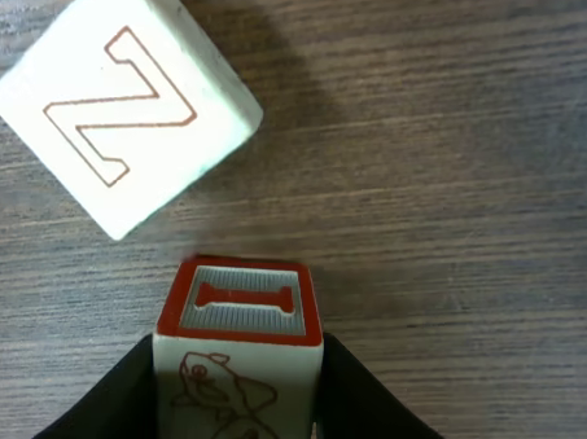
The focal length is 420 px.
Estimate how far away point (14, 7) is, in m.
0.087
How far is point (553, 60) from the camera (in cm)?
8.0
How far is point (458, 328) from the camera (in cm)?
10.1
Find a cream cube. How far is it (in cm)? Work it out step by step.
Pixel: (125, 100)
Endpoints: (56, 19), (196, 179)
Apparent span = √((196 − 56)² + (179 − 19)²) = 213 px
Physical span ≈ 3.0 cm
Distance from the camera = focal length × physical span ÷ apparent span = 420 × 3.0 ÷ 213 = 5.9 cm
